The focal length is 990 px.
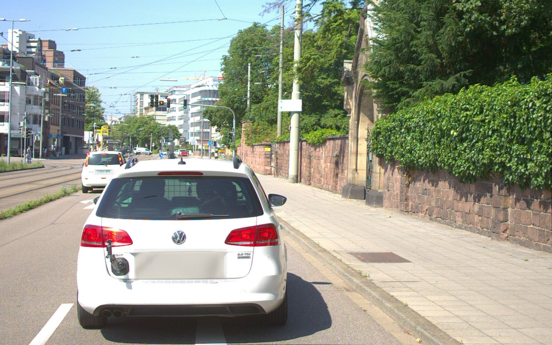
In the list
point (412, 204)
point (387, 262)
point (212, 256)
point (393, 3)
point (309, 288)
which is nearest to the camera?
point (212, 256)

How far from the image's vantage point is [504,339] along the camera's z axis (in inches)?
290

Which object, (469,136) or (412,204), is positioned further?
(412,204)

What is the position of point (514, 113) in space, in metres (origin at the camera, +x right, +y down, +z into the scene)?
(3.50, -0.79, 14.32)

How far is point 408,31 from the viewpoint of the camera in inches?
861

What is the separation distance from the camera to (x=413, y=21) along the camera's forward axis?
2178 cm

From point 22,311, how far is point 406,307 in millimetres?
3603

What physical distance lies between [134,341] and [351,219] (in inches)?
522

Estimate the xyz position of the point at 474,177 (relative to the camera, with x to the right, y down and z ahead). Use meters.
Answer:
(3.51, 0.14, 17.28)

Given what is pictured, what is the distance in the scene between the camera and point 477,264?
1216 centimetres

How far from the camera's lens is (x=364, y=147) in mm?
29133

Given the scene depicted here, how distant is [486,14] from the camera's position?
2342 cm

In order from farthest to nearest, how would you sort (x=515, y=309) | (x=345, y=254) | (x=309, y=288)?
(x=345, y=254), (x=309, y=288), (x=515, y=309)

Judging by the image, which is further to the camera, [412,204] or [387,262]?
[412,204]

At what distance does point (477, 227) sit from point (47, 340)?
36.1 ft

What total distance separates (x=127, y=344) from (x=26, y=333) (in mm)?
1298

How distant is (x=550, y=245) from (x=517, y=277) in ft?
9.58

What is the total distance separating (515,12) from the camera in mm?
21633

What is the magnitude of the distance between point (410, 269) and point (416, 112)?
9.27m

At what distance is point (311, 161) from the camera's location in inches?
1606

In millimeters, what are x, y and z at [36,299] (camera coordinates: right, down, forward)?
(-2466, 1342, 10208)

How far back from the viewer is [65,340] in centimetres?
782
